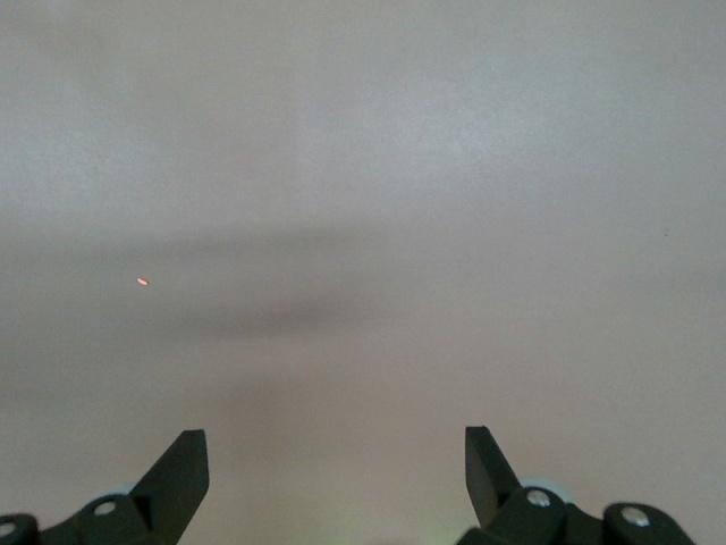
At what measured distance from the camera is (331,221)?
0.57m

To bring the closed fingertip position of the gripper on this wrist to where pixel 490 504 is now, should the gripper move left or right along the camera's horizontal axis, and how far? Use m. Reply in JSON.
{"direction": "right", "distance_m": 0.045}

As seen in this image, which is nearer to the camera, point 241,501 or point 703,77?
point 703,77

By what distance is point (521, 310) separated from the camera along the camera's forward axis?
59.0 centimetres

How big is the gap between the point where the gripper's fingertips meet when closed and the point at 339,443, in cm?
52.0

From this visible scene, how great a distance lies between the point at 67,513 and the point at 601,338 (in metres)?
0.85

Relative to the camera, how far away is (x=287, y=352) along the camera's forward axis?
0.62m

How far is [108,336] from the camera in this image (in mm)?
621

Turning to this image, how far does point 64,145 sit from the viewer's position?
561 mm

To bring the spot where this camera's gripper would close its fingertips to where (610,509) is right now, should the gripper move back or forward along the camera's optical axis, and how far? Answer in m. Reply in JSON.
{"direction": "back", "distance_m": 0.065}

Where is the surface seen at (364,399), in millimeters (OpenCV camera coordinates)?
(-2, 179, 628)

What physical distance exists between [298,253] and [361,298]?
0.10m

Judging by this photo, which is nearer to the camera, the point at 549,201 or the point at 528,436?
the point at 549,201

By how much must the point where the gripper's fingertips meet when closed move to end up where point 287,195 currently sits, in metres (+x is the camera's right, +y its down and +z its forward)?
(-0.090, -0.161, 0.402)

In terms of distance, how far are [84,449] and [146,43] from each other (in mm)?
588

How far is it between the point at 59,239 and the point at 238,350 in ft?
0.93

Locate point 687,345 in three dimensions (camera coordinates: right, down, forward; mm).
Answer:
(439, 97, 593)

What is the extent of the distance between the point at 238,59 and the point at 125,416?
1.734 feet

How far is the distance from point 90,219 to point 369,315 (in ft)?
1.30

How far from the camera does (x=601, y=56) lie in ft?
1.68

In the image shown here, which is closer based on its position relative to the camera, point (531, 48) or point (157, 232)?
point (531, 48)

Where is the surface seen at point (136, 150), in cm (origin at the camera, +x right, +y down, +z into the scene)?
(-29.4, -15.9, 55.9)

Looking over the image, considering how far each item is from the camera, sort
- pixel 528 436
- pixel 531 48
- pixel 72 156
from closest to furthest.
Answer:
pixel 531 48, pixel 72 156, pixel 528 436

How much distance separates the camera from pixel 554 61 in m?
0.52

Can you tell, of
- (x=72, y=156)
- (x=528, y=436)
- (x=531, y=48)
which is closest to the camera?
(x=531, y=48)

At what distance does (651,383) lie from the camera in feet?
1.99

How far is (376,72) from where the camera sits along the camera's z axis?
527mm
